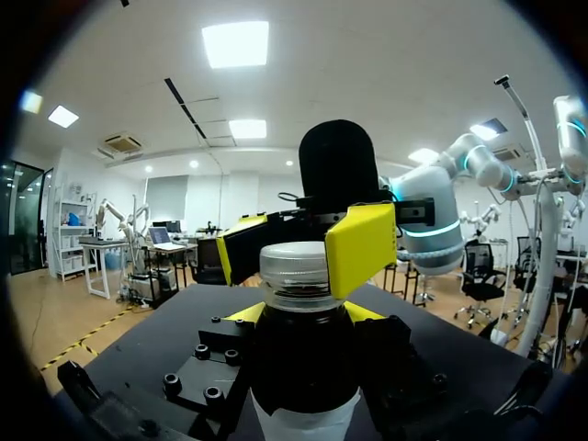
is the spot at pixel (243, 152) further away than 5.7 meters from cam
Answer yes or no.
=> no
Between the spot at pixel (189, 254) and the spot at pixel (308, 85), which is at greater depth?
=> the spot at pixel (189, 254)
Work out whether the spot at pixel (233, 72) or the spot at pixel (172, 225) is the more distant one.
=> the spot at pixel (172, 225)
